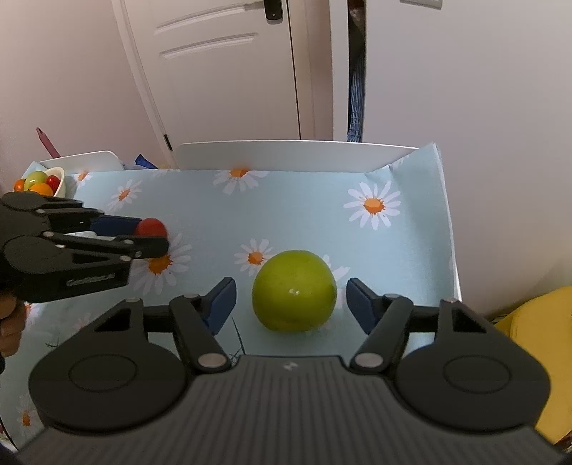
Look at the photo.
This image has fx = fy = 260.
### Looking at this photo, is the green fruit located at x=293, y=290 or the spot at x=163, y=260 farther from where the picture was taken? Answer in a sentence.
The spot at x=163, y=260 is the more distant one.

### Is the spot at x=151, y=100 farther from the camera than the spot at x=153, y=271, or is it the other way around? Answer in a sentence.
The spot at x=151, y=100 is further.

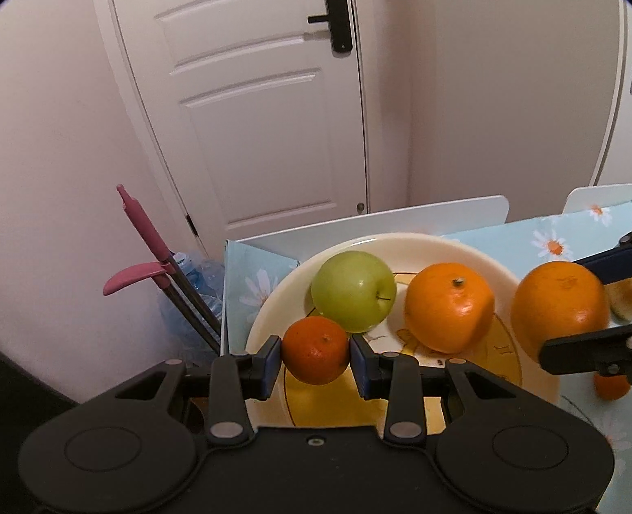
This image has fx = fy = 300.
### Looking at this photo, is the green apple located at x=354, y=290 or the small mandarin located at x=316, y=350 farther from where the picture was taken? Answer in a sentence.
The green apple is the more distant one.

### Is the spot at x=159, y=292 farther from the camera than the spot at x=77, y=118, or is it the other way around? Answer in a sentence.
The spot at x=159, y=292 is further.

